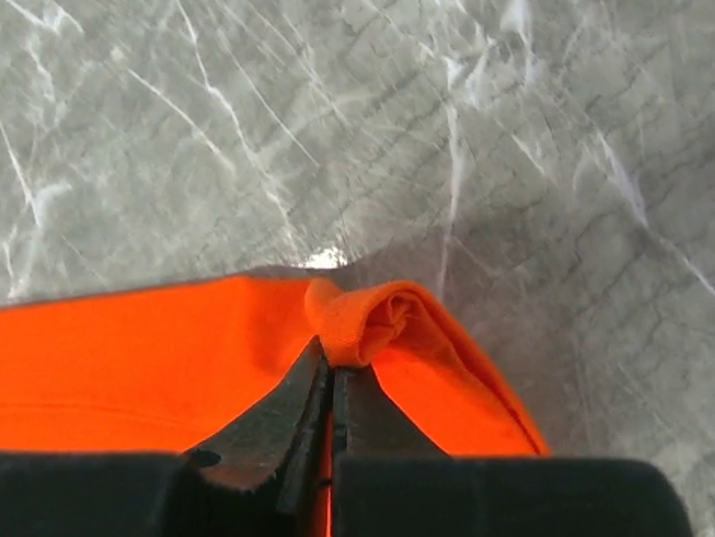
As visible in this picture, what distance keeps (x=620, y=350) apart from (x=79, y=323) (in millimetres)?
205

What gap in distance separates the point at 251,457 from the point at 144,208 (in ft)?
0.574

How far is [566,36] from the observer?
0.182 metres

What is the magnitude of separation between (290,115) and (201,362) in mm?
99

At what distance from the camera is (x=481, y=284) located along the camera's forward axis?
0.199 metres

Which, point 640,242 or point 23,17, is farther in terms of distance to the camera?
point 23,17

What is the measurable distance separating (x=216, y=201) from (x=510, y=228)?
0.349 feet

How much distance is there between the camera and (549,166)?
189 mm

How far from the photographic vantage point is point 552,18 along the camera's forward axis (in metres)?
0.182

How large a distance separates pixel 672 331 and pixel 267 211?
14.1cm

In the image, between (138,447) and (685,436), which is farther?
(138,447)

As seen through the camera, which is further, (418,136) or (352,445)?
(418,136)

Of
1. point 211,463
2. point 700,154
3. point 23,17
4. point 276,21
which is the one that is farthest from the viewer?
point 23,17

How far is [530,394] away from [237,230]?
4.70 inches

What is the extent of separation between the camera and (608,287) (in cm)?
18.9

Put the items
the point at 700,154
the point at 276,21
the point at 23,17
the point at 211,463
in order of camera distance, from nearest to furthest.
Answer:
the point at 211,463
the point at 700,154
the point at 276,21
the point at 23,17

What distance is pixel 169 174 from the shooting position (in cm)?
22.4

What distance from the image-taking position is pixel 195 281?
0.227 m

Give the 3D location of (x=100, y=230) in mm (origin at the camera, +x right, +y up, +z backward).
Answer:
(-102, 15, -235)

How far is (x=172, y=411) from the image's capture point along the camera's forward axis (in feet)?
0.771

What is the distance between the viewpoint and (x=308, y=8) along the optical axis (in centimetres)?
20.1

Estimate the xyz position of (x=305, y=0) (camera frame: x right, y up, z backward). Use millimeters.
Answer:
(-18, 91, -201)

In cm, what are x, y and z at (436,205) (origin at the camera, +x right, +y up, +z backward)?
(2.7, 2.1, -20.0)
